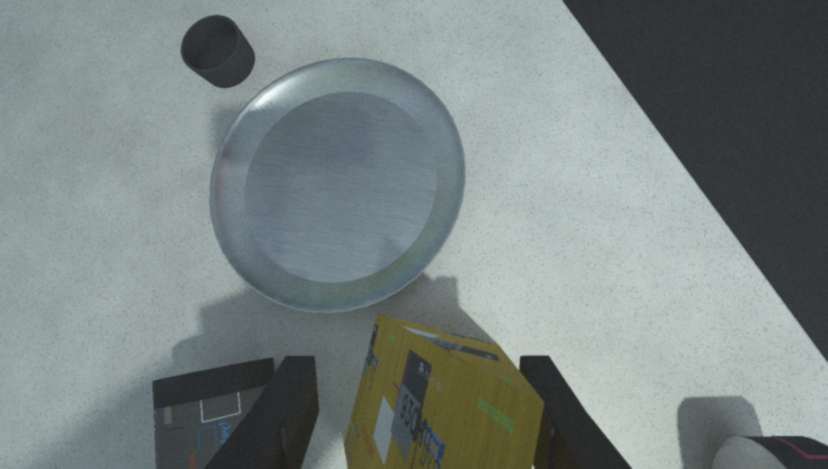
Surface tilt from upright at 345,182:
90°
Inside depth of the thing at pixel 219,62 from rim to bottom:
0.7 inches
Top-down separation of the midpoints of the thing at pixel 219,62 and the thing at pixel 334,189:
5.7 inches
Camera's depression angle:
75°
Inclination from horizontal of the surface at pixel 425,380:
67°
